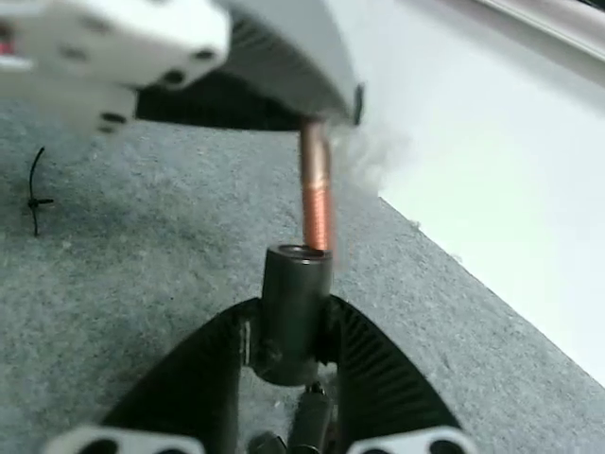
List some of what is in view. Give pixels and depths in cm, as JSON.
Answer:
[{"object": "black sleeve", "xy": [295, 313], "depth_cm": 11.4}]

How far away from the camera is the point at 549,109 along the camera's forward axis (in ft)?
1.408

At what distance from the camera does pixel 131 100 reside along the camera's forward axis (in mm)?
101

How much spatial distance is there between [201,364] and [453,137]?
1.511 ft

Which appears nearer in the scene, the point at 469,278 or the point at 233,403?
the point at 233,403

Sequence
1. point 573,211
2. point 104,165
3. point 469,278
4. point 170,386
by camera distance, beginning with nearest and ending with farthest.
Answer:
point 170,386, point 104,165, point 573,211, point 469,278

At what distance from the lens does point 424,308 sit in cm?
39.7

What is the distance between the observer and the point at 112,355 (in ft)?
0.737

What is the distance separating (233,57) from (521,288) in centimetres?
46.1

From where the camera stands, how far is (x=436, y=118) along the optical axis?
504 millimetres

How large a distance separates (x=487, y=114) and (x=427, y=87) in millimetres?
79

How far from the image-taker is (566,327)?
446mm

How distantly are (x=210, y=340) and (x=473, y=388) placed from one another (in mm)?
294

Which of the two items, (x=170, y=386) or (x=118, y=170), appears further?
(x=118, y=170)

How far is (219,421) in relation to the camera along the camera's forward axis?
0.264 ft

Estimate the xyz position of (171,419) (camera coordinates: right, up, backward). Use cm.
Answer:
(-2.6, -3.5, -7.8)

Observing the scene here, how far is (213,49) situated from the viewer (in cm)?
7.7

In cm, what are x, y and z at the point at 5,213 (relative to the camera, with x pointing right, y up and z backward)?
(-19.5, 0.9, -26.8)
